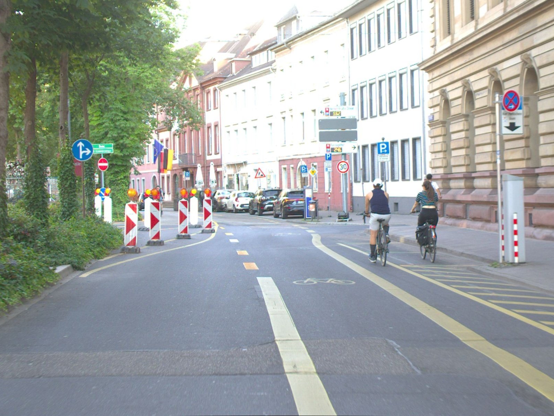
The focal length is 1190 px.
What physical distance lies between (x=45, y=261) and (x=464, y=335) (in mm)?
8176

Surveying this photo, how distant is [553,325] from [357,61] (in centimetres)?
5693

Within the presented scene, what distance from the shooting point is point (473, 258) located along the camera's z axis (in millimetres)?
25554

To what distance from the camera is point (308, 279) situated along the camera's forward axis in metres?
19.3

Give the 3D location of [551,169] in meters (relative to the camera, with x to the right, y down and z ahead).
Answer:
(6.62, -0.92, 28.66)

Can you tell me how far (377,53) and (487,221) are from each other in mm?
30814

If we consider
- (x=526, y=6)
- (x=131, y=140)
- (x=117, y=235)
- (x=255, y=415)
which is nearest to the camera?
(x=255, y=415)

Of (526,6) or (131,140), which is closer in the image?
(526,6)

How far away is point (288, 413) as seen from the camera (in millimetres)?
7967

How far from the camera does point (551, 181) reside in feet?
94.2

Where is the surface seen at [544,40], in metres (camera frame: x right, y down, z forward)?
(6.52, -4.06, 28.95)

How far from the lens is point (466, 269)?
22345mm

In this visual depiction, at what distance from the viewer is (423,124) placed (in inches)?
2255

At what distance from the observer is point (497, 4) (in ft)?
112

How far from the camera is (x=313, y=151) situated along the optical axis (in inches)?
3103

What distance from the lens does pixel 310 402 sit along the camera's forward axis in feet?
27.5

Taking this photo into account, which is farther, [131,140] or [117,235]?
[131,140]

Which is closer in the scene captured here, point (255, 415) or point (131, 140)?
point (255, 415)

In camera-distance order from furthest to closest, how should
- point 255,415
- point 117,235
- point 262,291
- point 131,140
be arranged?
point 131,140 → point 117,235 → point 262,291 → point 255,415

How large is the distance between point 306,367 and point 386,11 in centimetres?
5441

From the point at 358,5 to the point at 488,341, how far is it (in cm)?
5675

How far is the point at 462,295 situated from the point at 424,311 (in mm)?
2103

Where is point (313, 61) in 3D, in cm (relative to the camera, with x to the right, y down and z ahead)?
(242, -955, 7808)
